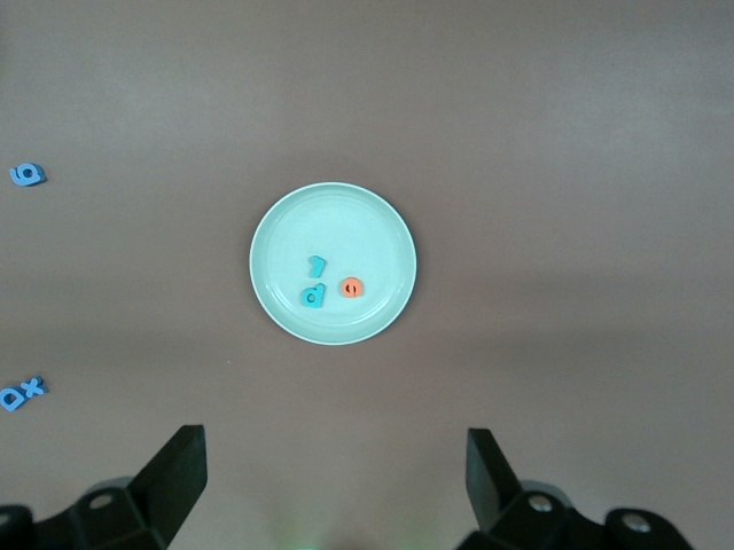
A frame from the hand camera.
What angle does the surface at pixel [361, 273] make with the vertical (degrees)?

88 degrees

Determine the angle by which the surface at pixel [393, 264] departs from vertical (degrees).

69 degrees

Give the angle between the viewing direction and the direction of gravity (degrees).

13 degrees

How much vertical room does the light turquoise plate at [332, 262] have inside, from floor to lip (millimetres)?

17 mm

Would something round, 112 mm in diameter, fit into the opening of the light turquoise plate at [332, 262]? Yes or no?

yes

